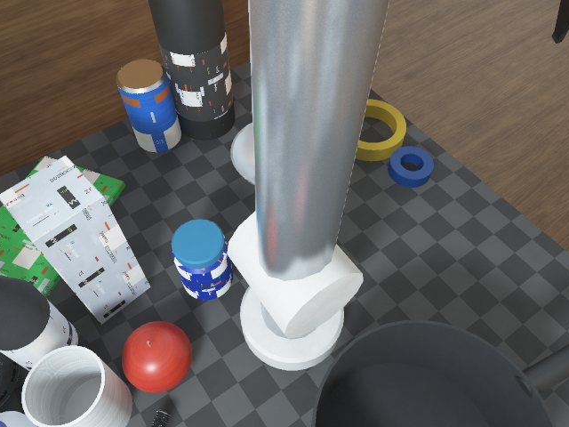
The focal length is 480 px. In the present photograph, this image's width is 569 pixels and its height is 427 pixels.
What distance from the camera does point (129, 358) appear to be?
48.1 cm

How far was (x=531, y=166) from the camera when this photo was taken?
5.285ft

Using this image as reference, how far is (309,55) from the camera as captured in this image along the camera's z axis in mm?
222

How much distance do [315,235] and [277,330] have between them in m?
0.193

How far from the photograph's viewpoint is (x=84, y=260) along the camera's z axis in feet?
1.537

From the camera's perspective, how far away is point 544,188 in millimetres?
1562

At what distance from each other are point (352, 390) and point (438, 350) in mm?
102

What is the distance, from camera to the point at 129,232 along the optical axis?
24.99 inches

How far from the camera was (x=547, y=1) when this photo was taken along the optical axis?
83.89 inches

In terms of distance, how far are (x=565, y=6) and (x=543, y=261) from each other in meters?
0.315

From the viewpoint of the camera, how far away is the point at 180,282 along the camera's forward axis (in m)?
0.595

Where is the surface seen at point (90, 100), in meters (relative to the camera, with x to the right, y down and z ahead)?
(-0.348, -0.202, 0.860)

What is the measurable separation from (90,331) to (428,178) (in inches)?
18.98

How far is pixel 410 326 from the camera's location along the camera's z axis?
454 mm

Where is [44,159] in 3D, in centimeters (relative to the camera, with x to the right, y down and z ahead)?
(-34.6, -7.8, 69.1)

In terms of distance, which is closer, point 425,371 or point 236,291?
point 425,371

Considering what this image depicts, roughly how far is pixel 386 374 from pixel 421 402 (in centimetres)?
4.5

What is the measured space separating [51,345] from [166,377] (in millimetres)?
115

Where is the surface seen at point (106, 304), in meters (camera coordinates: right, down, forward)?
(-0.202, 0.103, 0.544)
